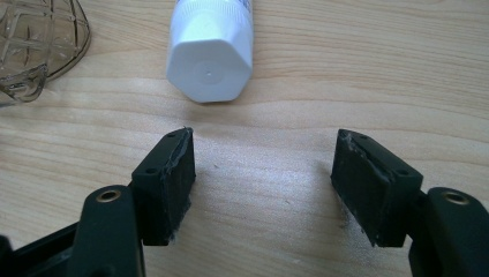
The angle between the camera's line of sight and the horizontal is 62°.
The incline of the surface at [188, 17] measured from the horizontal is 17°.
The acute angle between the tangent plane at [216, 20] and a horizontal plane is 9°.
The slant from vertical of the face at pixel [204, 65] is 8°.
